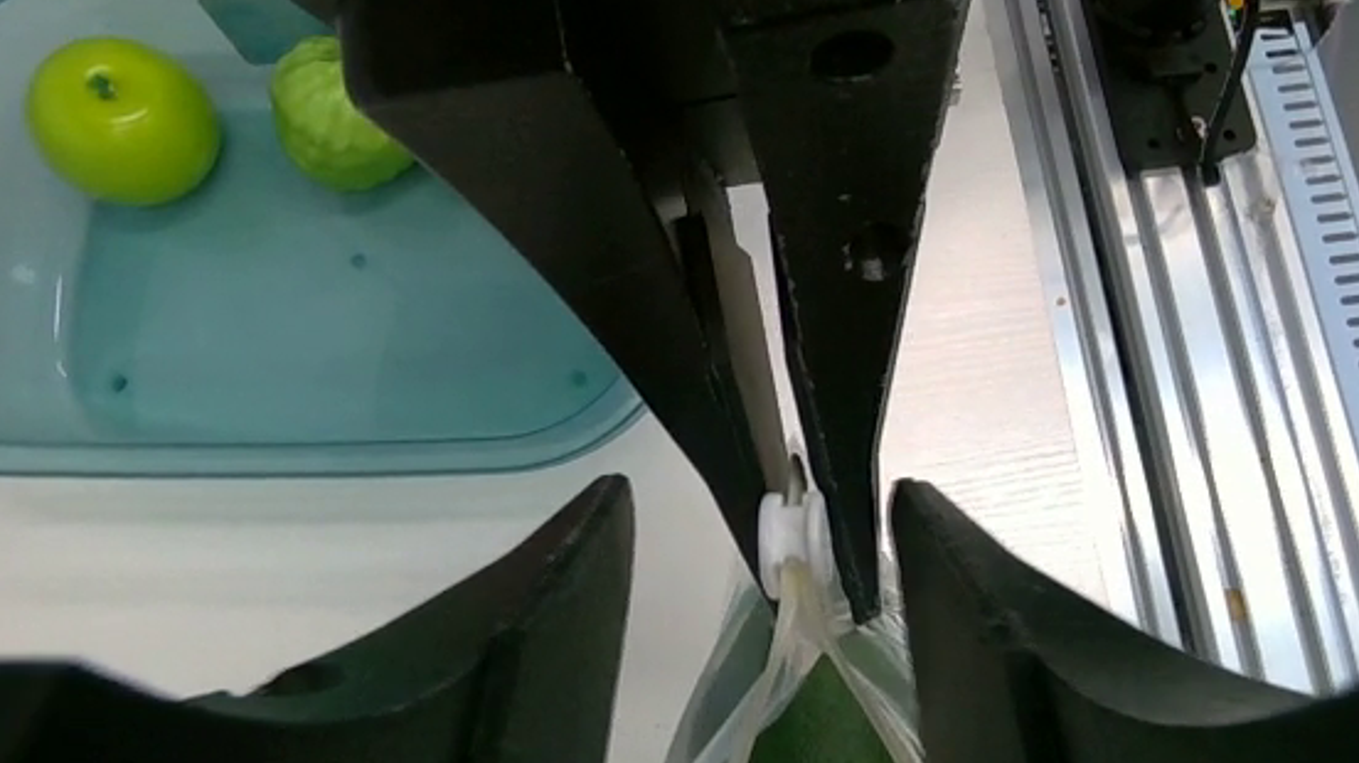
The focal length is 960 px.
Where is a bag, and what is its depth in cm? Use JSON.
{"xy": [813, 621], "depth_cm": 14.7}
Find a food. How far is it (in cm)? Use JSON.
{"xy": [338, 146], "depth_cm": 44.5}
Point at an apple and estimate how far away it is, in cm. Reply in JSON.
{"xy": [124, 121], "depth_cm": 44.6}
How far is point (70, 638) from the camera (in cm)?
45.2
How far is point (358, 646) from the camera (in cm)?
8.4
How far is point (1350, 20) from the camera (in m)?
0.518
